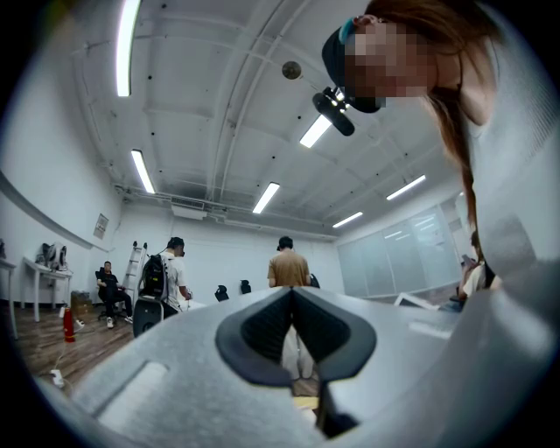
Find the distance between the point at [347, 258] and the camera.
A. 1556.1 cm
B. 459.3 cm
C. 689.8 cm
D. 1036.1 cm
B
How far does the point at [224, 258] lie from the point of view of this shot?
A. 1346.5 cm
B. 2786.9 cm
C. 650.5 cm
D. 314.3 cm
D
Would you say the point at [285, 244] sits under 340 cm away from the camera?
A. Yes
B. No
A
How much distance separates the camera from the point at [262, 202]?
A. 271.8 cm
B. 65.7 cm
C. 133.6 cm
A
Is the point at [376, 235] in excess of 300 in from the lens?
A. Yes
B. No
B
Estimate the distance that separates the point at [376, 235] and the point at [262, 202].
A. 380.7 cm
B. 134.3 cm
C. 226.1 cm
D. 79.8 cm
A
